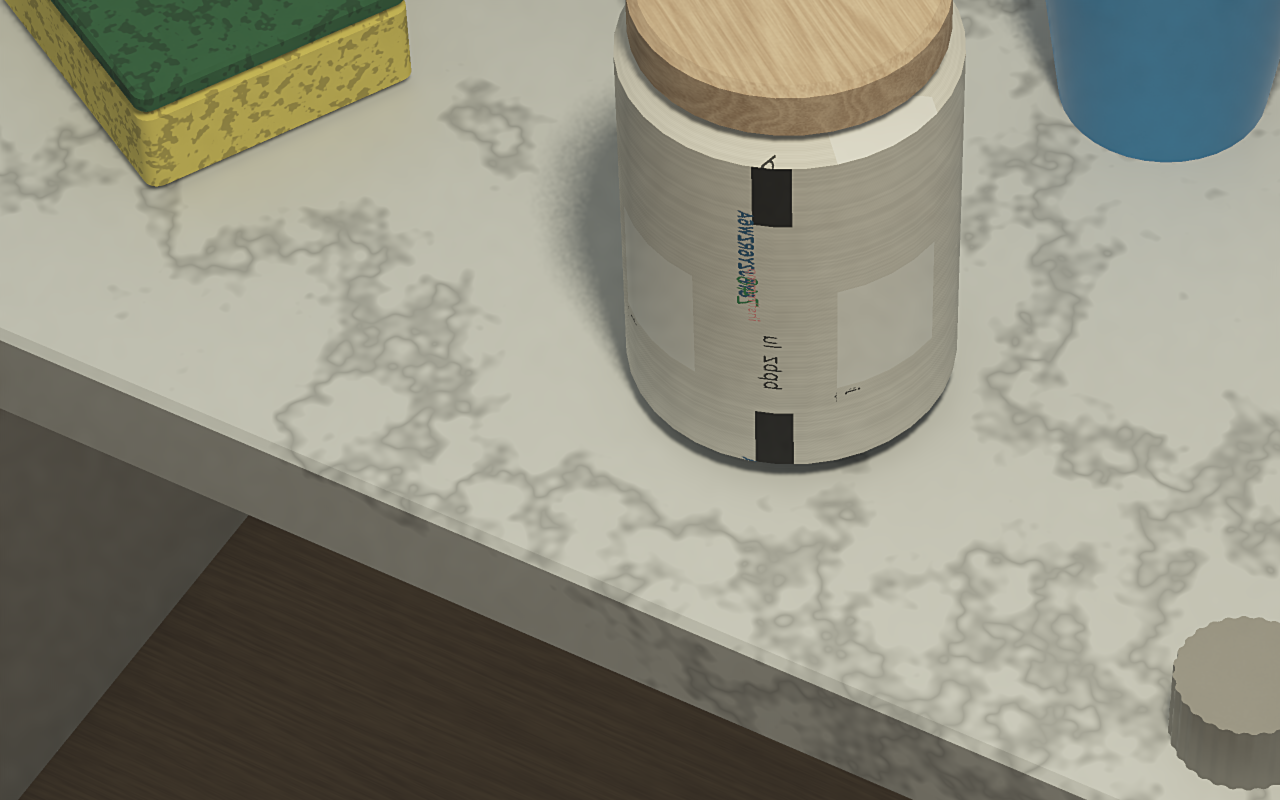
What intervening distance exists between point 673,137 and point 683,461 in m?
0.101

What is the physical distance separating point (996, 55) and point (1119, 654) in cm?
19.0

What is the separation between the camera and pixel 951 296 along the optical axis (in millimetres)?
1103

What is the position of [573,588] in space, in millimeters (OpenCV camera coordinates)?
(-15, 42, 1098)

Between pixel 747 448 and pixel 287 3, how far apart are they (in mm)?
167

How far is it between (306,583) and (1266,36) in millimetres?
866

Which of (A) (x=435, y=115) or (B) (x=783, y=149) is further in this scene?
(A) (x=435, y=115)

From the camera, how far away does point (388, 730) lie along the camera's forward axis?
1903 mm

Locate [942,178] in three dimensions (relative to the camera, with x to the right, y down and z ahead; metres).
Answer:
(0.066, -0.048, 1.066)

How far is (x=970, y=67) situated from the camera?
1200mm

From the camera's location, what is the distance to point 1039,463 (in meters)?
1.114

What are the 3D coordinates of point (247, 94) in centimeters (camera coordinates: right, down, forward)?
(-9.4, -7.3, 117.3)

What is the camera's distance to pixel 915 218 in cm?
106.4

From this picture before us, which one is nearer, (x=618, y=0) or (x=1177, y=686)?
(x=1177, y=686)

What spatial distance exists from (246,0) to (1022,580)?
24.1 cm

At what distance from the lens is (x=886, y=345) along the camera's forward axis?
3.566ft

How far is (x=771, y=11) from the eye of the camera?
104.1 centimetres

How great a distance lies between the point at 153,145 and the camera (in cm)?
116.7

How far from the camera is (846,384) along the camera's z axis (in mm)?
1090

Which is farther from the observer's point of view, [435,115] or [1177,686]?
[435,115]

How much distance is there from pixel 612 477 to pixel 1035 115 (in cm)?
15.3
